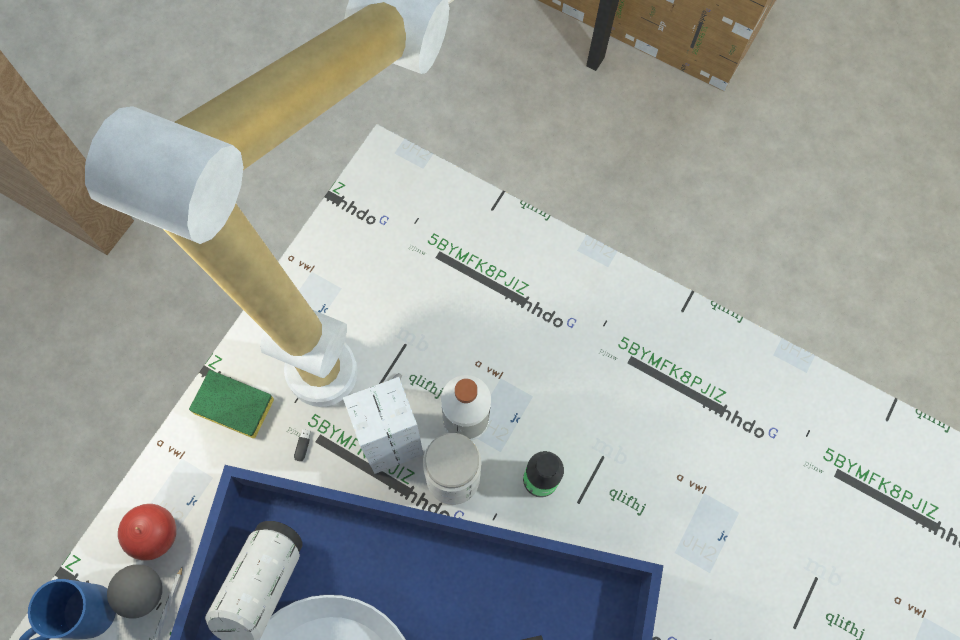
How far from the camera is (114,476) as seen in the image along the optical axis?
7.364 feet

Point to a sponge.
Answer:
(231, 404)

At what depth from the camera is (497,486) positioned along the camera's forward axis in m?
1.323

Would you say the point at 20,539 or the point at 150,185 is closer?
the point at 150,185

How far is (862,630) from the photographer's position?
1.266 meters

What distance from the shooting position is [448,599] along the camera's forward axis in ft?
4.160

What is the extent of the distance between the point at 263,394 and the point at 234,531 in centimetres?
19.5

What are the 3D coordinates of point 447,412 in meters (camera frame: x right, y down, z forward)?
(-0.043, 0.123, 1.236)

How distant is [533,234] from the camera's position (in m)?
1.453

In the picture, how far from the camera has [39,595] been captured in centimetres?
117.0

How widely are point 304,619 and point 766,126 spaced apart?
194.3 centimetres

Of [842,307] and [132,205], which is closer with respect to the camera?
[132,205]

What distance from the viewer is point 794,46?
8.796 ft

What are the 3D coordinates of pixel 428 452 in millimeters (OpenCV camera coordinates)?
(-66, 170, 1189)

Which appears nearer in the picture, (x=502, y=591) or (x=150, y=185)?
(x=150, y=185)

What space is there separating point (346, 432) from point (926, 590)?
84.1cm

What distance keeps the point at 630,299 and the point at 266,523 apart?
62.5 centimetres

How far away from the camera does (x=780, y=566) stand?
1.292m
